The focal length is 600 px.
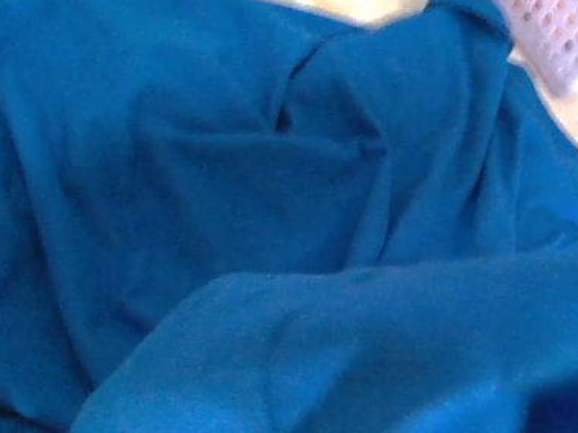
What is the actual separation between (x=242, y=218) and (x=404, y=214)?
99 mm

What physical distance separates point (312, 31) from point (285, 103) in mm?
69

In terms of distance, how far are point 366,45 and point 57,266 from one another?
256mm

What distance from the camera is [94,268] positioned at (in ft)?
0.918

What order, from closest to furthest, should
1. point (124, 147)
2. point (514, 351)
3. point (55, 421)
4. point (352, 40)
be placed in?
1. point (514, 351)
2. point (55, 421)
3. point (124, 147)
4. point (352, 40)

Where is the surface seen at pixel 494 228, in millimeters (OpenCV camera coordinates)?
(132, 8, 375)

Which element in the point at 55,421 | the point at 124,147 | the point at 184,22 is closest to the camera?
the point at 55,421

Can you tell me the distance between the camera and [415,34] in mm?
436

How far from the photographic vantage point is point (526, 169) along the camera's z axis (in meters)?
0.408

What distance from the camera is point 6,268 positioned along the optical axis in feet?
0.875

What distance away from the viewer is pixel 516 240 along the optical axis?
387 mm

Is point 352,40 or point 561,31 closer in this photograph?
point 352,40

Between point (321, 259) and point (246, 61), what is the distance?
0.137 meters

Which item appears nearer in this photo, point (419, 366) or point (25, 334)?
point (419, 366)

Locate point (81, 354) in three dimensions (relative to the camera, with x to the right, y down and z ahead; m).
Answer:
(-0.086, 0.058, 0.258)

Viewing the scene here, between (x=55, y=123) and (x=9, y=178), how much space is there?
3.5 centimetres

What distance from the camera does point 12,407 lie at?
239mm

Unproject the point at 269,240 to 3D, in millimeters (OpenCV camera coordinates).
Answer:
(-10, 13, 325)

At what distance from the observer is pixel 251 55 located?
0.386 meters

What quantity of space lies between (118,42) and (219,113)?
0.060 metres

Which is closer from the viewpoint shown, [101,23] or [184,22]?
[101,23]

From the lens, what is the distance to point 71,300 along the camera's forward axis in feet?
0.868

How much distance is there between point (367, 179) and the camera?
36.2 centimetres
